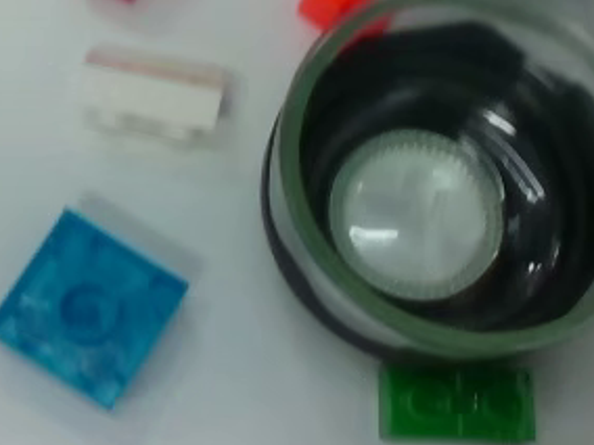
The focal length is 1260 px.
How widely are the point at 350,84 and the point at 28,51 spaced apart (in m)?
0.075

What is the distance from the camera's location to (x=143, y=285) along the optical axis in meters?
0.269

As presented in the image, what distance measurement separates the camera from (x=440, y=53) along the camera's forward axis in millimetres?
272

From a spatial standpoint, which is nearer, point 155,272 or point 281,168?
point 281,168

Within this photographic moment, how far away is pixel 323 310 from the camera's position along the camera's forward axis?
0.256 metres

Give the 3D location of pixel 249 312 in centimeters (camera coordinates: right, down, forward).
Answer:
(-1.0, 2.0, 27.8)

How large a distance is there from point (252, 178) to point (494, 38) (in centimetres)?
6.1

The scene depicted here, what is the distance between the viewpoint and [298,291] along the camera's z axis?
0.863ft

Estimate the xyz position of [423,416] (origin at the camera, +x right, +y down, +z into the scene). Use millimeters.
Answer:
(26, 41, 271)

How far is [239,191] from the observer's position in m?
0.284

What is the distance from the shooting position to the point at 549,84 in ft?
0.883

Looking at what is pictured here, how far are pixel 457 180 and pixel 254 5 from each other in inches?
2.44

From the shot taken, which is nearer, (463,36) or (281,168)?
(281,168)

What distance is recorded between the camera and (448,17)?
0.262 m

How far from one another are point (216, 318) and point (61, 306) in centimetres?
3.4

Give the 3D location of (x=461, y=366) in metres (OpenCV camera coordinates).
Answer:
(0.034, 0.030, 0.273)

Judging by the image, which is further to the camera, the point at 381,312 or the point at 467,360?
the point at 467,360

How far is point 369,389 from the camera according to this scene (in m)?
0.279

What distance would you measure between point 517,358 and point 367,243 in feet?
0.133

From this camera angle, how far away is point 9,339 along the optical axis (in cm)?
26.5
